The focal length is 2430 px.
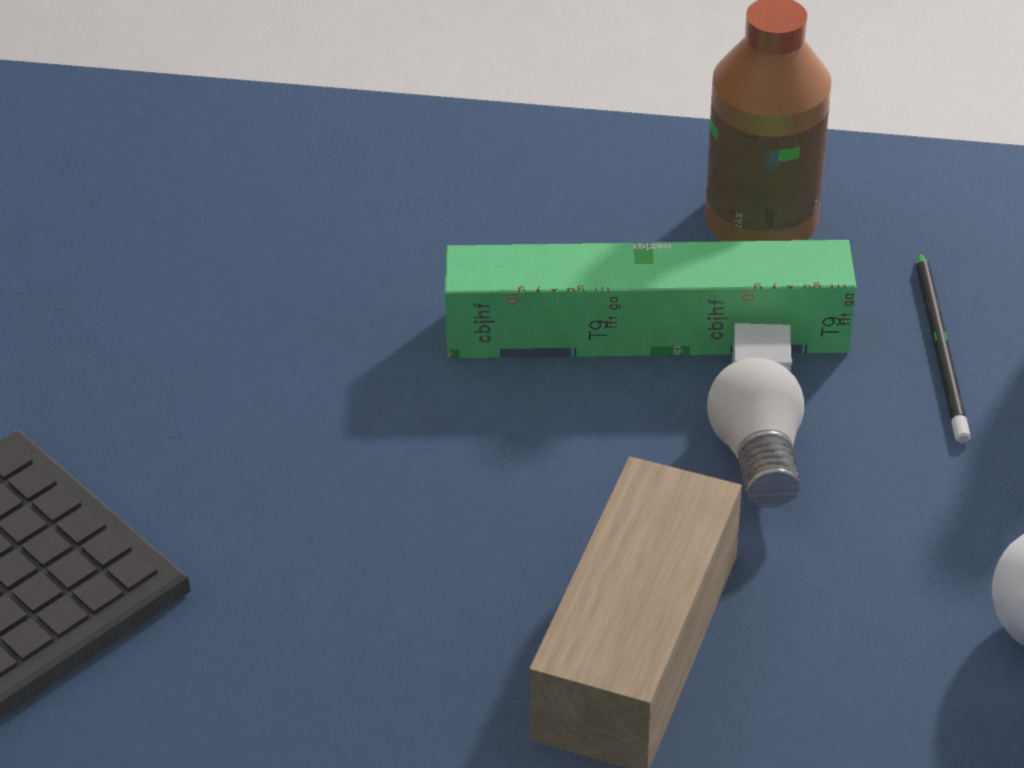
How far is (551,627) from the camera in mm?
1012

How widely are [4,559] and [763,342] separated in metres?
0.370

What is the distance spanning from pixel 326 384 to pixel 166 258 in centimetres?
12.9

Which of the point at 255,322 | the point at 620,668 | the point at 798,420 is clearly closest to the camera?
the point at 620,668

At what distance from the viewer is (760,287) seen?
1167mm

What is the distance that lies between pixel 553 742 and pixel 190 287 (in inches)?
13.61

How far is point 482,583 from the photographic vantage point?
109.3cm

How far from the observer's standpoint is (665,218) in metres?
1.274

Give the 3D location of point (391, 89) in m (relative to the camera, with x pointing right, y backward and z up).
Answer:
(-0.118, -2.370, 0.288)

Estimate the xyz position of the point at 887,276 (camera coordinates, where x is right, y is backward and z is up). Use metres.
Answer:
(0.192, -1.238, 0.055)

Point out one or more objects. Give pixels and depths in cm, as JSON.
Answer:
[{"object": "block", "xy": [635, 614], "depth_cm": 101.7}, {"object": "box", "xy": [644, 297], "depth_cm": 117.1}]

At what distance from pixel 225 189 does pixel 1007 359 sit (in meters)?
0.420

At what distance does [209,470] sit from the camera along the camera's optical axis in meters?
1.146

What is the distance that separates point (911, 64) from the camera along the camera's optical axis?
2.387 metres

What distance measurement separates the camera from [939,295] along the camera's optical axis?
1227mm

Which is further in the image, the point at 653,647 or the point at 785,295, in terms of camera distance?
the point at 785,295

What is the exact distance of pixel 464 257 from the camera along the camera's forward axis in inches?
46.68

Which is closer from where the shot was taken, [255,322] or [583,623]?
[583,623]
